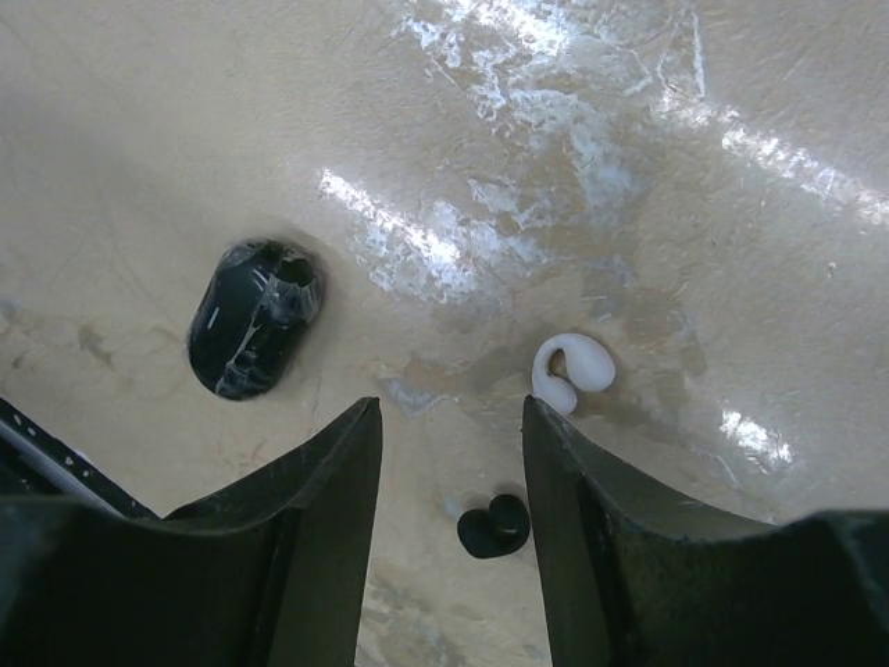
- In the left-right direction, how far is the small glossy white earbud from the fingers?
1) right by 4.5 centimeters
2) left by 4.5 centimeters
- 1) right by 4.5 centimeters
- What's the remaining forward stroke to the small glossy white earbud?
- 2.4 centimeters.
